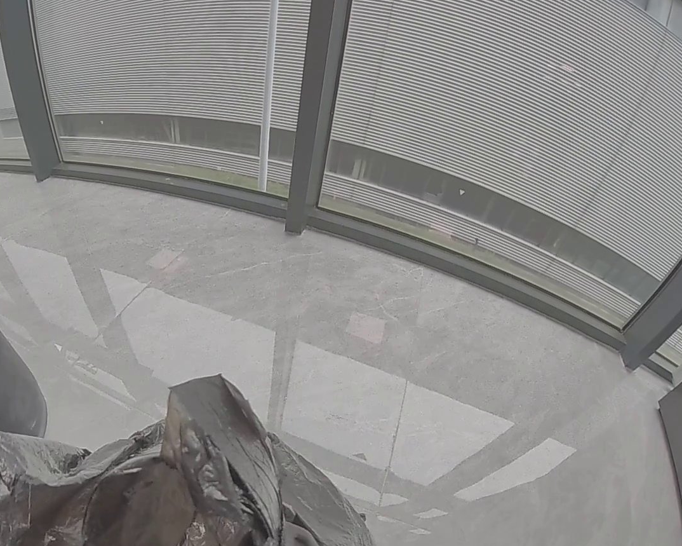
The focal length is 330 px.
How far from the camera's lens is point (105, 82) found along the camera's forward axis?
122.6cm

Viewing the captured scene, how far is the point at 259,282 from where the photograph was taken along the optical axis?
1020mm

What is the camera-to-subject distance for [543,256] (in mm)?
1181

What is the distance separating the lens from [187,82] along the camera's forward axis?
1181 millimetres

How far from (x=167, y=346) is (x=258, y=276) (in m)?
0.384

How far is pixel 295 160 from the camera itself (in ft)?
3.851

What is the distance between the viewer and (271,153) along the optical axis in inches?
50.42

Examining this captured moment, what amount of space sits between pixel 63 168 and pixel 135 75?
768mm

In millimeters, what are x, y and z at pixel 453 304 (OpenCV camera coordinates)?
(383, 97, 1125)

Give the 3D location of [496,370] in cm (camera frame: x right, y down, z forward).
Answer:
(47.0, 26.3, 92.5)

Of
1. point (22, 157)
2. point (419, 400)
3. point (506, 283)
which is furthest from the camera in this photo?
point (22, 157)

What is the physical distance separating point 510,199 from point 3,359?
143.4cm

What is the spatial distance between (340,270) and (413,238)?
13.45 inches

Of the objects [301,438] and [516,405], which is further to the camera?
[516,405]

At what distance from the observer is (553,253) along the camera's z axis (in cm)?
116.3

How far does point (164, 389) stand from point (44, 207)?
1339mm

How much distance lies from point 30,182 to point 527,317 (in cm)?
263.7

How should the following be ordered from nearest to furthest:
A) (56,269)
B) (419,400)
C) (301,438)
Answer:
(301,438)
(419,400)
(56,269)

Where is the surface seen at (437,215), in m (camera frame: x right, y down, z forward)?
(0.350, -0.214, 1.228)

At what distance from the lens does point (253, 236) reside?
1.230 metres

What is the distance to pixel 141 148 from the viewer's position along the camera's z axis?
4.567ft

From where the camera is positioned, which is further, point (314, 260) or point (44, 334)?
point (314, 260)
